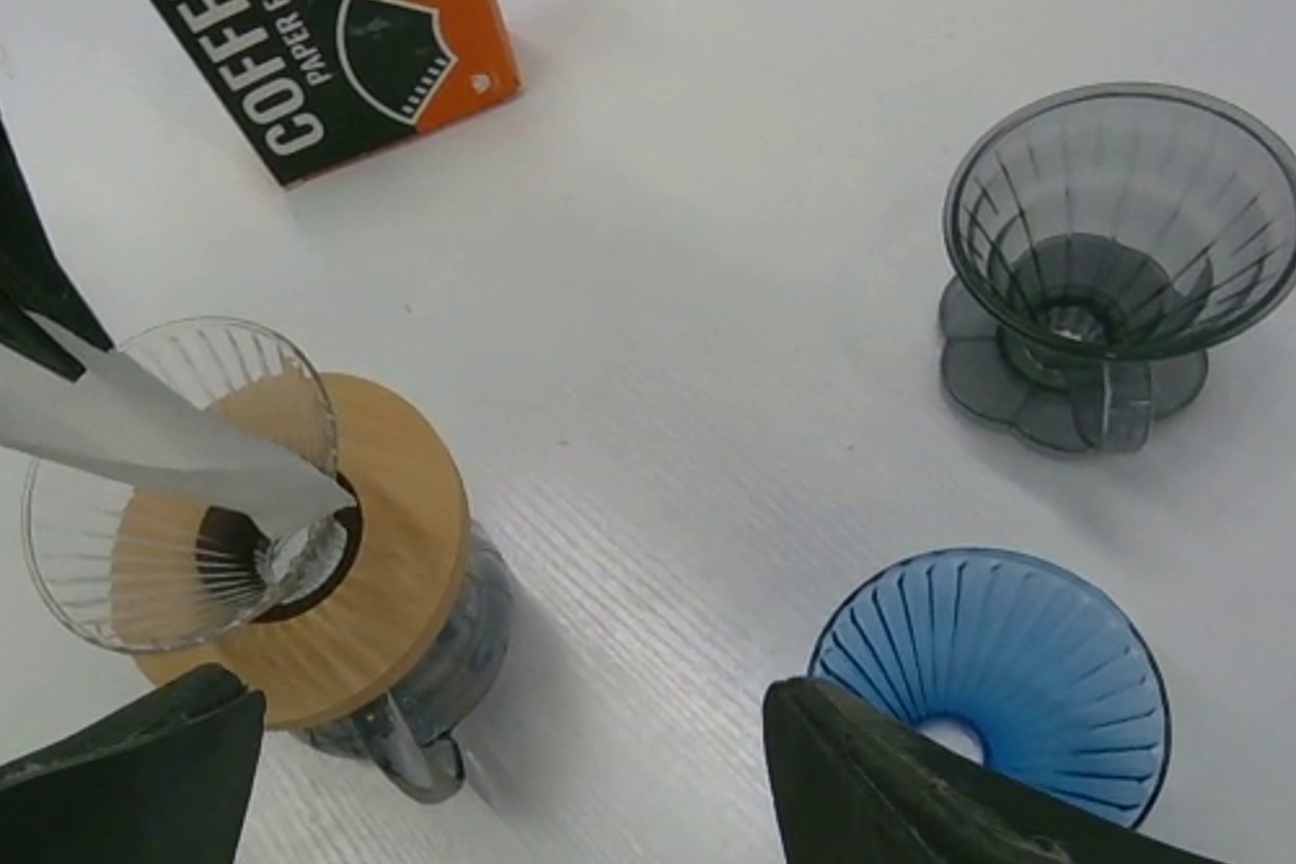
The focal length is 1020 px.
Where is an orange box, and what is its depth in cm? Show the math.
Location: (340, 53)
Edge pixels: (200, 65), (513, 65)
Size in the image = 513 - 200 = 313 px
Actual size ≈ 14.4 cm
Distance = focal length × actual size / size in the image = 1020 × 14.4 / 313 = 46.9 cm
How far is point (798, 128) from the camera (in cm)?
45.7
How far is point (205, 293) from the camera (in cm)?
50.7
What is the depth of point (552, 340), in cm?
44.9
